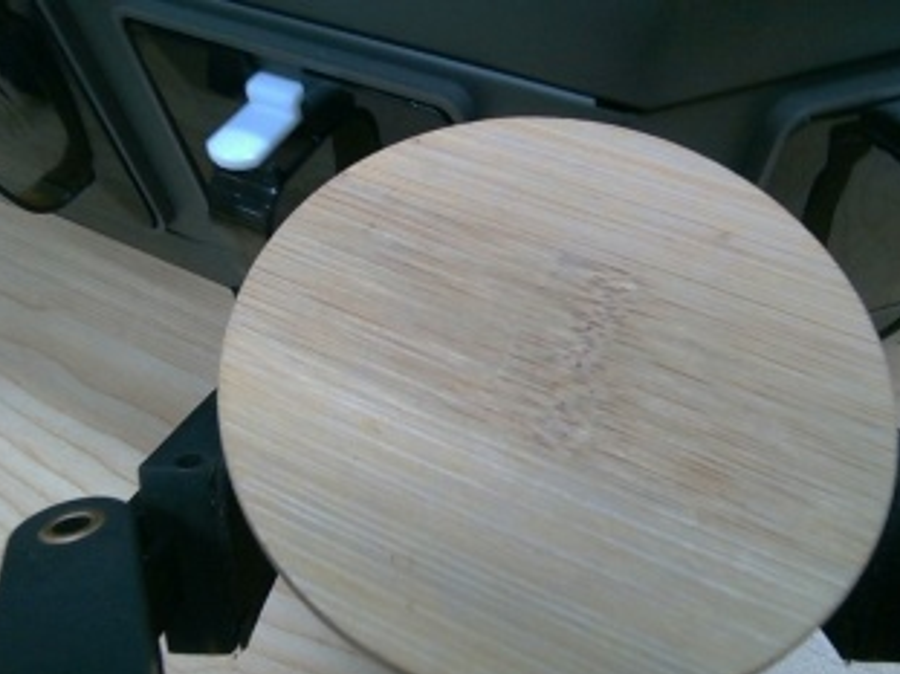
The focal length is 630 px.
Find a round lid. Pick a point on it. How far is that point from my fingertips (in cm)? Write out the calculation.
Where the fingertips would meet: at (511, 383), depth ≈ 11.2 cm
Round lid: at (559, 391), depth ≈ 6.8 cm
Forward = object depth - fingertip depth = 6.8 - 11.2 = -4.4 cm
Right of the fingertips ≈ 0.2 cm
Down from the fingertips ≈ -0.2 cm
Distance = √(forward² + right² + down²) = √((-4.4)² + 0.2² + (-0.2)²) = 4.4 cm
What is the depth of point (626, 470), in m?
0.064
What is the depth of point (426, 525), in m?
0.063
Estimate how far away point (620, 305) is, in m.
0.072
